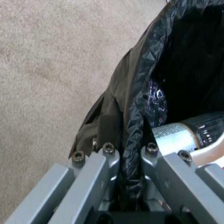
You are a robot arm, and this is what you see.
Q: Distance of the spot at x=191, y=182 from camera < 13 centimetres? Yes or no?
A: Yes.
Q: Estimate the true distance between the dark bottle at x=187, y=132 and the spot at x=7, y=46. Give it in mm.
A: My estimate is 455 millimetres.
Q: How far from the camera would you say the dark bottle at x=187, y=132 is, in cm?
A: Around 15.3 centimetres.
